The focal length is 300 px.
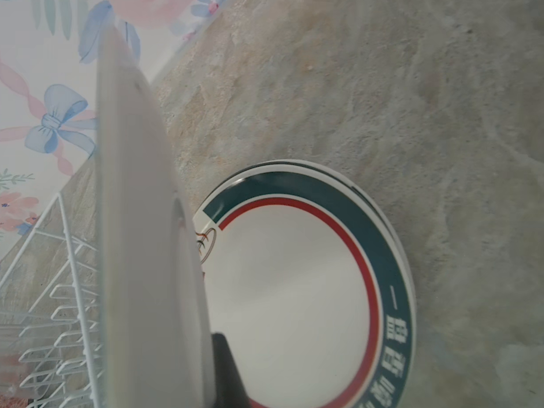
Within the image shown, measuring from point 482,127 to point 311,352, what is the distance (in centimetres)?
16.5

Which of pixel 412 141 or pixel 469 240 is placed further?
pixel 412 141

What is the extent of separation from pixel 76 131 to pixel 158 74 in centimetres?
17.4

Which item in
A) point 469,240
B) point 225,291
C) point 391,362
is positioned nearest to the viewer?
point 391,362

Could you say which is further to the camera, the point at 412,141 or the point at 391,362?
the point at 412,141

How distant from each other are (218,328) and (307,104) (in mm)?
195

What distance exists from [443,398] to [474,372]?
0.83 inches

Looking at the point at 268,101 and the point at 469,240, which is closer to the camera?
the point at 469,240

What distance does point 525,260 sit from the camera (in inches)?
7.72

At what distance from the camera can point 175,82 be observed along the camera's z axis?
1.216 ft

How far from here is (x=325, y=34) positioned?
27.7 centimetres

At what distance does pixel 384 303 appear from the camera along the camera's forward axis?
0.639ft

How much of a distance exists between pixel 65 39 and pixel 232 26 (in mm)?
219

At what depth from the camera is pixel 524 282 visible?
195mm

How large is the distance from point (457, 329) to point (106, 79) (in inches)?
8.49

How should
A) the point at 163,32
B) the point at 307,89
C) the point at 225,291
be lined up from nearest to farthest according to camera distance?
1. the point at 225,291
2. the point at 307,89
3. the point at 163,32

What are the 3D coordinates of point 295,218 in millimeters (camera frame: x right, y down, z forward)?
(14, 10, 235)

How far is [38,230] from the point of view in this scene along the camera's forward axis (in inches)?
19.08

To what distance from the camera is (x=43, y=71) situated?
33.6cm

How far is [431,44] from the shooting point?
0.236 metres

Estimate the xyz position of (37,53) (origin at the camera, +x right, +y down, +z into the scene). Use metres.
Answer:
(-0.305, -0.187, 0.314)

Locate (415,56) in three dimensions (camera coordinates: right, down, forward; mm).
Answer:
(97, -99, 240)

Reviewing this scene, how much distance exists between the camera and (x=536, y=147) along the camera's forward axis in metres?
0.203
